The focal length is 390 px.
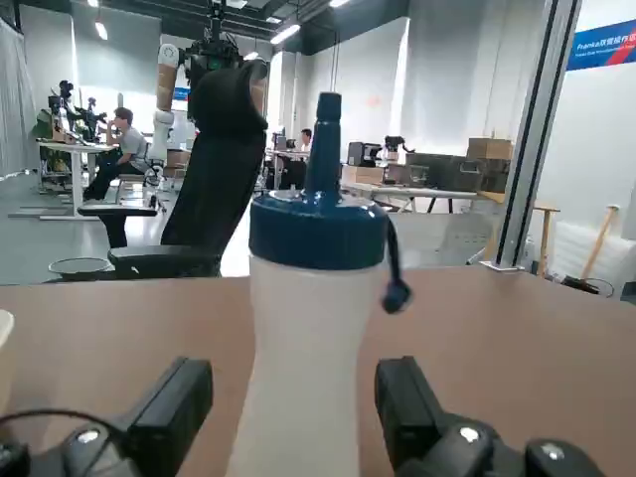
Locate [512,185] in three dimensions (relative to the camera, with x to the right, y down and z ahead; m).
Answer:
(0.344, -0.103, 0.689)

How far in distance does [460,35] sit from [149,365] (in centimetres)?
544.7

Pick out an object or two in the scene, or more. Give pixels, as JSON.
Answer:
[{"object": "upright sauce bottle", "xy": [308, 328]}]

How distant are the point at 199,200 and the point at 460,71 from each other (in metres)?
4.510

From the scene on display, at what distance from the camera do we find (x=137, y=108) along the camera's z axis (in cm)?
622.0

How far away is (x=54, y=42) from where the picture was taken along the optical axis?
5535 millimetres

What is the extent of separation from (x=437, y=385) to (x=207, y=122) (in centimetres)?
111.5

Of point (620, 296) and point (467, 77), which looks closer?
point (620, 296)

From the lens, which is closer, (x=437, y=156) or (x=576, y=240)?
(x=437, y=156)

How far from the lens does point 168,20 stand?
6127 millimetres

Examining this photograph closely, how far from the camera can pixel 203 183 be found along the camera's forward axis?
3.959ft

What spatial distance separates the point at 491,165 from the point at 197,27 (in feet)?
18.773

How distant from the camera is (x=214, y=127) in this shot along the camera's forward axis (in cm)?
119.2

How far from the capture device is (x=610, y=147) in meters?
2.981

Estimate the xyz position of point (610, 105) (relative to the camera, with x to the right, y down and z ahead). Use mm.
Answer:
(2264, -1071, 2979)

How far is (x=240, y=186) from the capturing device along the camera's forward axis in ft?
3.490

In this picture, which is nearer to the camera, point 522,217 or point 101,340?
point 101,340

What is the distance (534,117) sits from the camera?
2.145ft
